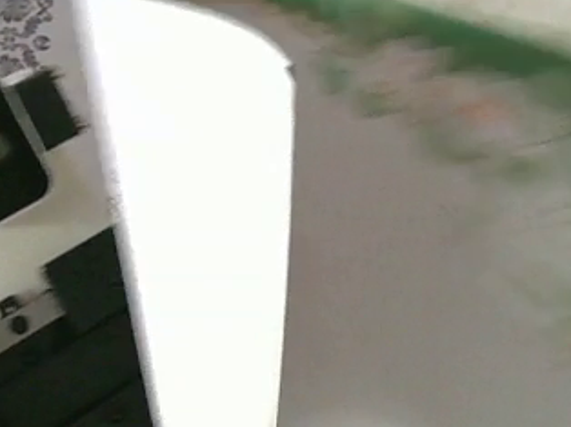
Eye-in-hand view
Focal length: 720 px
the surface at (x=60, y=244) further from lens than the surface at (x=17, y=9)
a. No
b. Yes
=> a.
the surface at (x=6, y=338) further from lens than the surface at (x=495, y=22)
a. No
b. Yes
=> a.
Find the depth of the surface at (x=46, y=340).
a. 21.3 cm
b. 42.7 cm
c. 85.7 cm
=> a.
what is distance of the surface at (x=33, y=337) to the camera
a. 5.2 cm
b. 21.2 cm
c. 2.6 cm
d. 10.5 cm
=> b.
